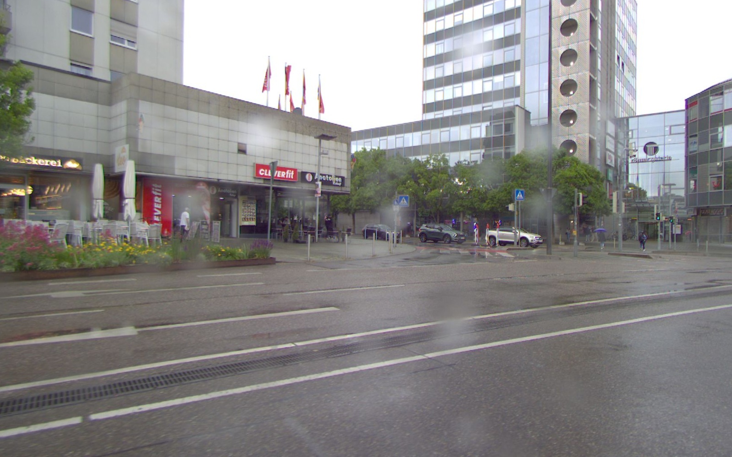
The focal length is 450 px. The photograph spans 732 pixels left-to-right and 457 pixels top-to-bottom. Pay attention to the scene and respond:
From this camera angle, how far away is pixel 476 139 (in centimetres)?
6091

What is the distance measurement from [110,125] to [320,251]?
13270 mm

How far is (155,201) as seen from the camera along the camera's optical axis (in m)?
23.5

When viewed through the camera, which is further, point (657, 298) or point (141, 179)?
point (141, 179)

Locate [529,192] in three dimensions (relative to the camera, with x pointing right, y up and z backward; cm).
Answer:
(1689, 359, -4610)

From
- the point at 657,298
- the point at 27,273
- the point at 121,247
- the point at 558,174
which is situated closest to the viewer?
the point at 657,298

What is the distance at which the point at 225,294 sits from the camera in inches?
319

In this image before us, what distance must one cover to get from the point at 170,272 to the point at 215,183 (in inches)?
629

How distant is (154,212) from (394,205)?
42.8 feet

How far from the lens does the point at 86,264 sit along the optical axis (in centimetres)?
1067

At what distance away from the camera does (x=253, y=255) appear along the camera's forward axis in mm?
13901

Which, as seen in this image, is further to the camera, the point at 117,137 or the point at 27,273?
the point at 117,137

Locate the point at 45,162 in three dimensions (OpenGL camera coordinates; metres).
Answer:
(-14.92, 2.98, -21.25)

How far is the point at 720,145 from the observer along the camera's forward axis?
45.2 meters

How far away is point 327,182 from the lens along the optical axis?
103 feet

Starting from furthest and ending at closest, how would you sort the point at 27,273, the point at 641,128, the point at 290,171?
the point at 641,128, the point at 290,171, the point at 27,273

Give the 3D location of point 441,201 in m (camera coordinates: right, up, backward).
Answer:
(10.29, 3.61, -61.34)

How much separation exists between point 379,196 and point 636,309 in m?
56.6

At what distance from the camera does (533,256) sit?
59.3ft

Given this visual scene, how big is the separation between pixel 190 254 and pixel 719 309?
12.0 metres

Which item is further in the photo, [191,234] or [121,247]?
[191,234]

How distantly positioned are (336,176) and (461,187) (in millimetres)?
26184

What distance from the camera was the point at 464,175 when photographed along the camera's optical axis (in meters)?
53.7
